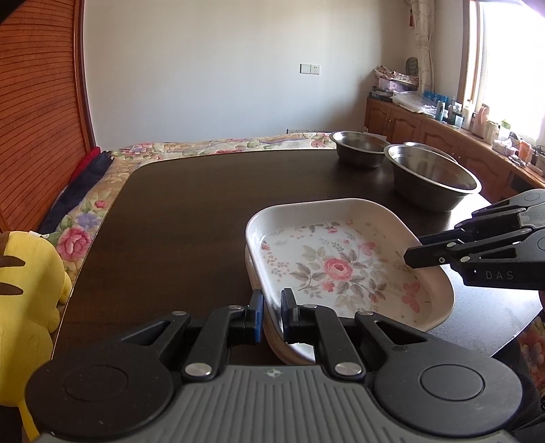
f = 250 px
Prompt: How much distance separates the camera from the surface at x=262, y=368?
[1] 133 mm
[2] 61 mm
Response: 2

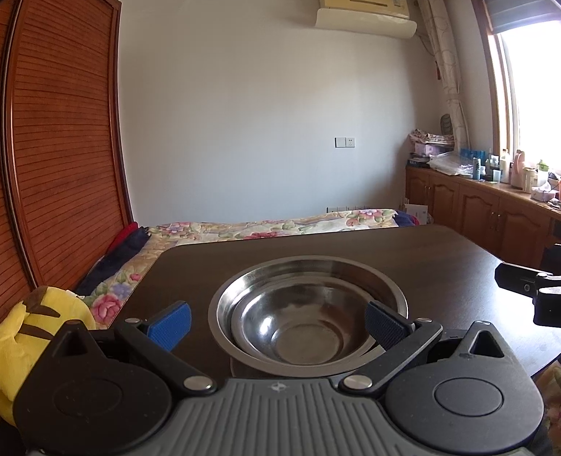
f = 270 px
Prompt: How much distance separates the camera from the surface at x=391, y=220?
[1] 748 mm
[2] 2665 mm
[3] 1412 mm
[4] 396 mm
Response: 3

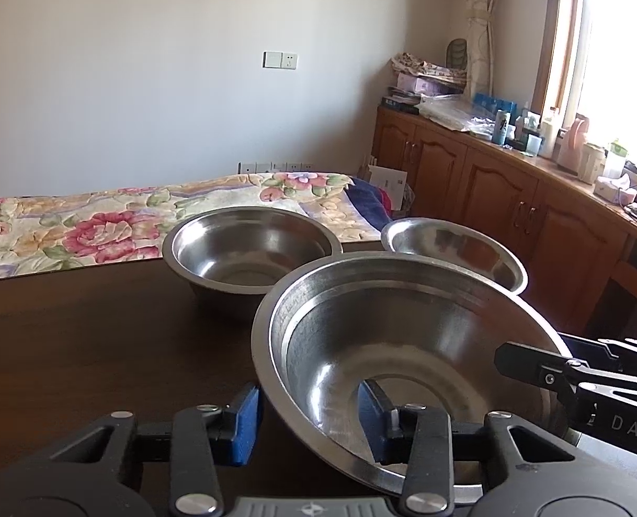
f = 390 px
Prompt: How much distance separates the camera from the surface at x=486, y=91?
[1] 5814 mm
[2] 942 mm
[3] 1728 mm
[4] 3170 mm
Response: 3

